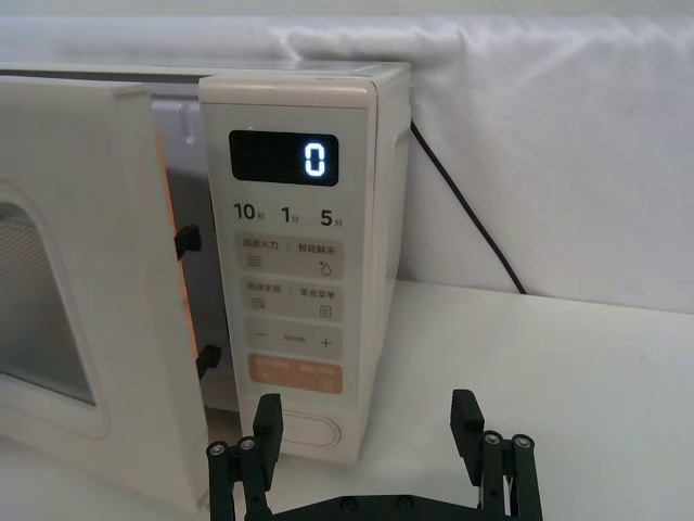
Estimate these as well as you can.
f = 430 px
> Which one's further back, pixel (474, 290) or pixel (595, 190)?
pixel (474, 290)
> Distance of pixel (540, 153) from the lens in cm? Number only.
44.1
> distance from camera to pixel (652, 266) in cm? Number only.
46.6
